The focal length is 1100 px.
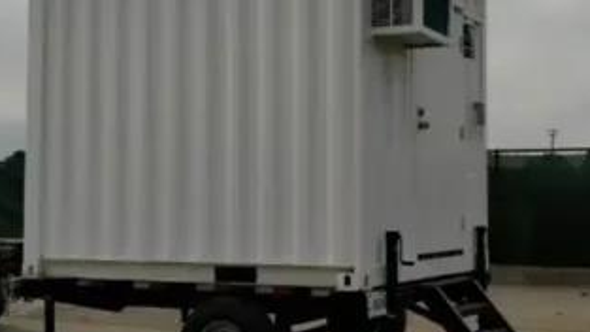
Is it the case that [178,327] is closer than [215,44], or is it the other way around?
[215,44]

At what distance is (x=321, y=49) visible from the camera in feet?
28.0

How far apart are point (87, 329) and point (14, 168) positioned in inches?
393

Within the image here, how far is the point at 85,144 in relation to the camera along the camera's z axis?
32.4ft

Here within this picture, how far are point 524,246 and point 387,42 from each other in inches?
418

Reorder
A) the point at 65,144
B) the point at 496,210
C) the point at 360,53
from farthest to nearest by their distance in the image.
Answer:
the point at 496,210, the point at 65,144, the point at 360,53

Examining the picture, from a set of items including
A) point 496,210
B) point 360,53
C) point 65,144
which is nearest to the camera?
point 360,53

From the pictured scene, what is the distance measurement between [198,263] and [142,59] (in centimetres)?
185

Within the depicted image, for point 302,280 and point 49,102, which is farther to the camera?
point 49,102

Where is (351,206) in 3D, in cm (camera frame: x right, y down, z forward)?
(43, 31, 830)

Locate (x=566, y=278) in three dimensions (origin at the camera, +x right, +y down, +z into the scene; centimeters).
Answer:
(443, 183, 1762)

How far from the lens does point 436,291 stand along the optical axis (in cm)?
898

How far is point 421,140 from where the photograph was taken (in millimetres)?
9234

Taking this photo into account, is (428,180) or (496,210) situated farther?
(496,210)

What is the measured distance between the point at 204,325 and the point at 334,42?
251 cm

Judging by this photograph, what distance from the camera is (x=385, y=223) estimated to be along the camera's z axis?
28.2 ft

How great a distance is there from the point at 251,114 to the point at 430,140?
162cm

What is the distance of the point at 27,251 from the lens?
33.2ft

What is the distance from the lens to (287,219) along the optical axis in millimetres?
8632

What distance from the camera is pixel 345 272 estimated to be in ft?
27.2

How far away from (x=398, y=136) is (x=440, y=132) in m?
0.86

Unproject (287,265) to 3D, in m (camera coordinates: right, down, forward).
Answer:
(-0.06, 0.77, 8.60)

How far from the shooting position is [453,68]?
984cm
